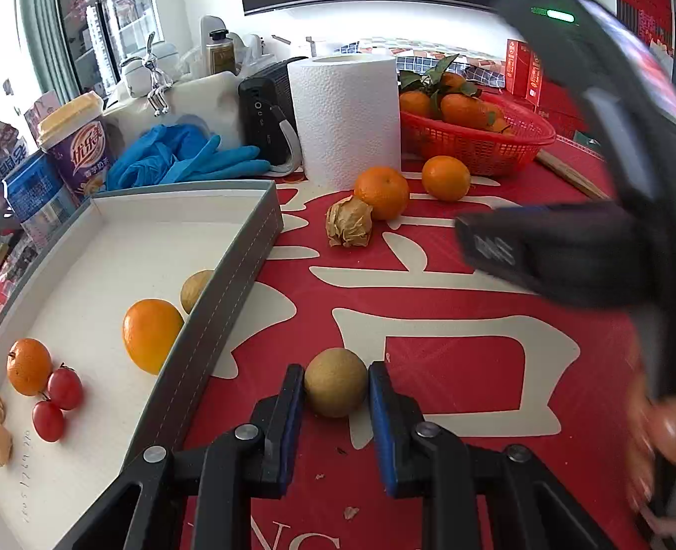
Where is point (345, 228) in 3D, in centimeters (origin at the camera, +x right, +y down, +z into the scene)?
(0.4, -2.6, 16.9)

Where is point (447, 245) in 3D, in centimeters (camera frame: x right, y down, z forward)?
(6.7, -1.8, 18.0)

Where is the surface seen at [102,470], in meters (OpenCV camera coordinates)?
(-0.115, 0.092, 0.092)

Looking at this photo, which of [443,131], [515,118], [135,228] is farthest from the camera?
[515,118]

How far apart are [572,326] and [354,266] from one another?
13.0 centimetres

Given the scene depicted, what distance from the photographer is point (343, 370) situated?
0.10 meters

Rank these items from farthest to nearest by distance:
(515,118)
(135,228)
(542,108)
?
(542,108) > (515,118) > (135,228)

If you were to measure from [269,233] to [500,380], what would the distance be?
0.486ft

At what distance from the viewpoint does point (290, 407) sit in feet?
0.29

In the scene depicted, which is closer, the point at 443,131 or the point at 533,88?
the point at 443,131

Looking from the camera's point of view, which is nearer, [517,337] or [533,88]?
[517,337]

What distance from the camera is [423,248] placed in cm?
17.8

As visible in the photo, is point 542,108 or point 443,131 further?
point 542,108

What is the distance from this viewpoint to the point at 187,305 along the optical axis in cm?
13.9

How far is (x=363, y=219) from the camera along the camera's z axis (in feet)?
0.56

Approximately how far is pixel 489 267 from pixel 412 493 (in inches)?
2.66

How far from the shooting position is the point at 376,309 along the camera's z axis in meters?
0.15

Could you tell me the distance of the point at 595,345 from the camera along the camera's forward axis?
121 mm

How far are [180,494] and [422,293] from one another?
0.14m

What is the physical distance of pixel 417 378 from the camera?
0.12 metres

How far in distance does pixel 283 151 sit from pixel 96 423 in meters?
0.25

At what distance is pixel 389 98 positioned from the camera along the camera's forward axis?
18.8cm

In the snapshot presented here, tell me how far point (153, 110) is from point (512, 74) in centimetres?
151.5
